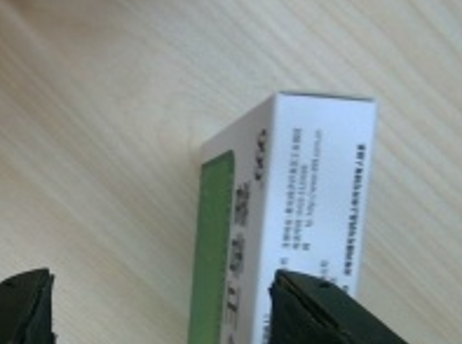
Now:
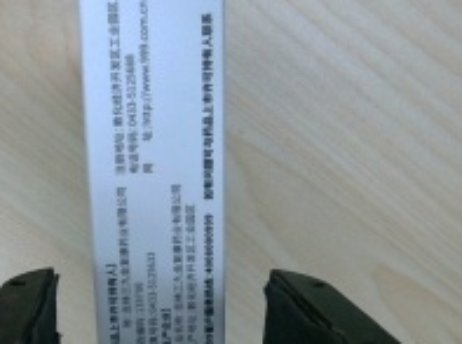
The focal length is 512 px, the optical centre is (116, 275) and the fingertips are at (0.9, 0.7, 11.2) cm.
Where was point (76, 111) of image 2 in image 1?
[189, 190]
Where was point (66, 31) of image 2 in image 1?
[192, 129]
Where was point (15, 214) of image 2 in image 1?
[126, 270]
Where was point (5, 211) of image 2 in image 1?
[118, 267]
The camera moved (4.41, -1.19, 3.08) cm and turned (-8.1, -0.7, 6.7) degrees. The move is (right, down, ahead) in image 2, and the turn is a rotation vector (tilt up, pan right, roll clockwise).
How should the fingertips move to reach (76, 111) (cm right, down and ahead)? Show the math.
Match in image 1: (189, 190)
Lens distortion: small
With the camera's turn undone = (189, 190) rotated by (8.1, 0.7, -6.7) degrees = (183, 104)
Shift in x = 183 − 76 = 107 px
Pixels from centre = 183 − 116 = 67 px
Depth = (focal length × move right − pixels from centre × move ahead) ÷ shift = (512 × 4.41 − 67 × 3.08) ÷ 107 = (2257.92 − 206.36) ÷ 107 = 2051.56 ÷ 107 = 19.2 cm
Right of the camera = (x − centre x) × depth ÷ focal length = (76 − 116) × 19.2 ÷ 512 = -1.5 cm
Down from the camera = (y − centre y) × depth ÷ focal length = (111 − 275) × 19.2 ÷ 512 = -6.1 cm
From the fingertips = (right, down, depth) − fingertips = (-1.5, -6.1, 19.2) − (0.9, 0.7, 11.2) = (-2.4, -6.8, 8.0) cm
Between the fingers? no
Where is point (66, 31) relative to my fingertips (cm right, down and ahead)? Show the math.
Match in image 1: (192, 129)
Lens distortion: small
With the camera's turn undone = (192, 129) rotated by (8.1, 0.7, -6.7) degrees = (180, 38)
Shift in x = 180 − 66 = 114 px
Pixels from centre = 180 − 116 = 64 px
Depth = (focal length × move right − pixels from centre × move ahead) ÷ shift = (512 × 4.41 − 64 × 3.08) ÷ 114 = (2257.92 − 197.12) ÷ 114 = 2060.8 ÷ 114 = 18.1 cm
Right of the camera = (x − centre x) × depth ÷ focal length = (66 − 116) × 18.1 ÷ 512 = -1.8 cm
Down from the camera = (y − centre y) × depth ÷ focal length = (31 − 275) × 18.1 ÷ 512 = -8.6 cm
From the fingertips = (right, down, depth) − fingertips = (-1.8, -8.6, 18.1) − (0.9, 0.7, 11.2) = (-2.7, -9.3, 6.9) cm
Between the fingers? no
